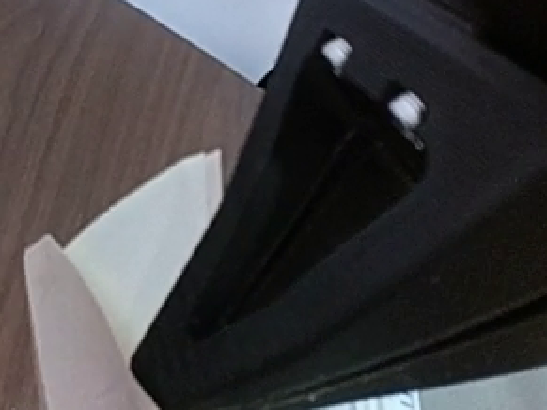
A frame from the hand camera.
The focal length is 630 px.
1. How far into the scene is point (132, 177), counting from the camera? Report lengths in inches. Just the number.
17.1
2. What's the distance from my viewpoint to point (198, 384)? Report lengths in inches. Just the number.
3.6
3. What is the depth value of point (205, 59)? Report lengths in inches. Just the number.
24.0
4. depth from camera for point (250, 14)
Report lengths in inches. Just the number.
25.7
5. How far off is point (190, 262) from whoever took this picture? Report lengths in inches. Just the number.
4.2
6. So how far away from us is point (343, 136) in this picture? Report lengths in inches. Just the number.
4.3
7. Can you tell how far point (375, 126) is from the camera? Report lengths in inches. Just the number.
4.3
